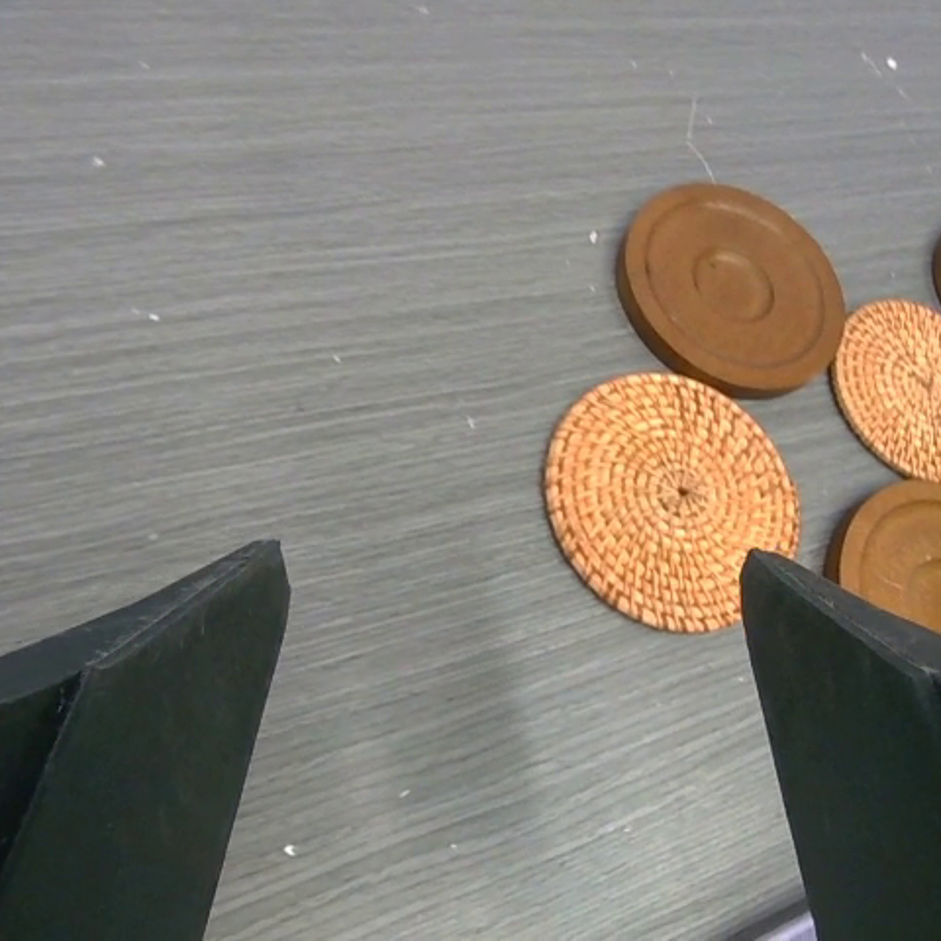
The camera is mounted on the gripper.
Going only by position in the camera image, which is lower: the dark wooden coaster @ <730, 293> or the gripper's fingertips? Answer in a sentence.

The gripper's fingertips are lower in the camera image.

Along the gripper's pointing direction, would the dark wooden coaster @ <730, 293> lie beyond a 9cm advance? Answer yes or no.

yes

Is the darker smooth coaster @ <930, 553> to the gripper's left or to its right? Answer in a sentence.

Compared with the jaws, the darker smooth coaster @ <930, 553> is off to the right.

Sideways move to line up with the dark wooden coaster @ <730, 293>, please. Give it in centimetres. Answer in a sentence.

The horizontal offset in the image from the tool tip to the dark wooden coaster @ <730, 293> is 9.4cm to the right.

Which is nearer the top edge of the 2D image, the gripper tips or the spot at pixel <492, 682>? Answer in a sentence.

The gripper tips are nearer the top of the 2D image than the spot at pixel <492, 682>.

